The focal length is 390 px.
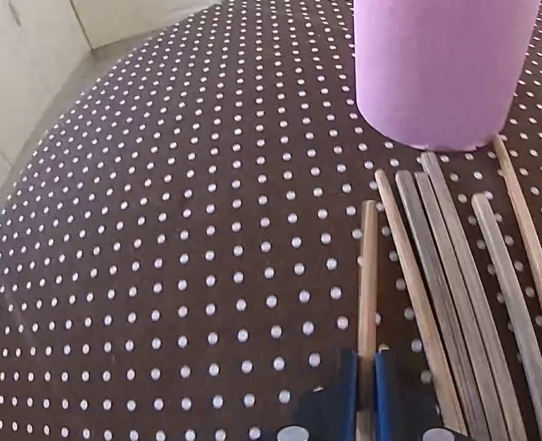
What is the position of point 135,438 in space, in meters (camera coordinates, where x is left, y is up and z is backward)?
(0.054, -0.075, -0.121)

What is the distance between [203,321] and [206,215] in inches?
1.89

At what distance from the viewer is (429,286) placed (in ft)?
0.42

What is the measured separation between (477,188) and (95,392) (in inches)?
7.07

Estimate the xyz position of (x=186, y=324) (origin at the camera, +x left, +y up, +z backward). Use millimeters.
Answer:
(33, -38, -142)

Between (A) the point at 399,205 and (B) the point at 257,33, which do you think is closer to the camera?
(A) the point at 399,205

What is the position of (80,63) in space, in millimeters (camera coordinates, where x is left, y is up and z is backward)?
(1013, 803, -1720)

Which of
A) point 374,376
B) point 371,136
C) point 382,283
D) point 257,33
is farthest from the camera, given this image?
point 257,33

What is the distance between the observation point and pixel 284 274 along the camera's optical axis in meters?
0.14

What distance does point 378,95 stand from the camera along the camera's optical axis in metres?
0.16

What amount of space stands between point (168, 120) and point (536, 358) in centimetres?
21.3

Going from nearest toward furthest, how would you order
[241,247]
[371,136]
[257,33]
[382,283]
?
[382,283]
[241,247]
[371,136]
[257,33]

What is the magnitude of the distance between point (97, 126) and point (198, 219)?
0.12m

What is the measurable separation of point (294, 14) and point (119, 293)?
23.1cm

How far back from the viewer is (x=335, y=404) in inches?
3.27

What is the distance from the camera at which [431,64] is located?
129mm

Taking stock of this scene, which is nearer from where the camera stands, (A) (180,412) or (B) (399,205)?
(A) (180,412)

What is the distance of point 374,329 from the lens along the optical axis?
0.395 feet

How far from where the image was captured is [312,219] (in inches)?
6.15

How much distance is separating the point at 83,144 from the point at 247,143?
11.6 centimetres

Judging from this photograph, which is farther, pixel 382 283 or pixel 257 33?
pixel 257 33

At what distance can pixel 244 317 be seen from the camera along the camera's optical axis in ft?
0.45

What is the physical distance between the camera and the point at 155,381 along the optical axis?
0.13 meters
